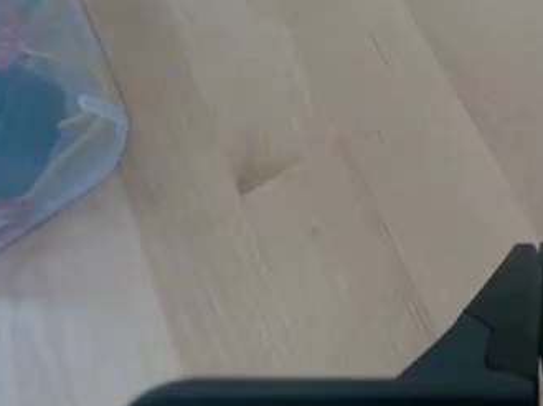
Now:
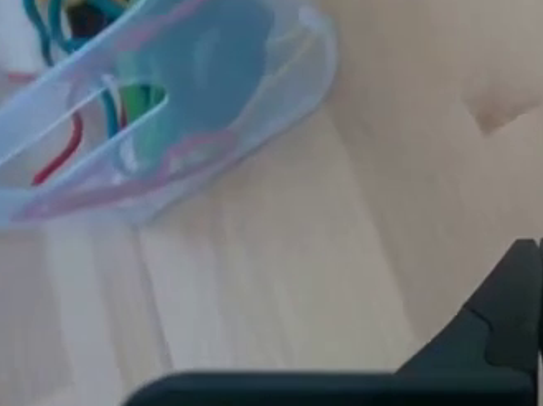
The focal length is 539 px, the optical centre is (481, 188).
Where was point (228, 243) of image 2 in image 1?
[26, 300]
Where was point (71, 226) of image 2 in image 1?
out of view
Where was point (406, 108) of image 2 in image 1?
[181, 176]
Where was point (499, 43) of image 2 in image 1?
[256, 121]
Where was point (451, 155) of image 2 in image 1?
[215, 216]
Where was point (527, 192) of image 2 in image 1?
[272, 244]
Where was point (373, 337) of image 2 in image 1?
[146, 374]
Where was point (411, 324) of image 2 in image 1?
[178, 361]
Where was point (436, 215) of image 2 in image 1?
[201, 266]
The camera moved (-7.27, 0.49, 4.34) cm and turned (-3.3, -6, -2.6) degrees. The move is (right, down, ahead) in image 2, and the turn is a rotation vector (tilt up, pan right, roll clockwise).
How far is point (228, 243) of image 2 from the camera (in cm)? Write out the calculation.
Match in image 1: (26, 300)
Lens distortion: too large to triangulate
Depth ≈ 19.6 cm
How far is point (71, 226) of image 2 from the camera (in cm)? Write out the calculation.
Match in image 1: out of view, so can't triangulate
Depth ≈ 22.0 cm
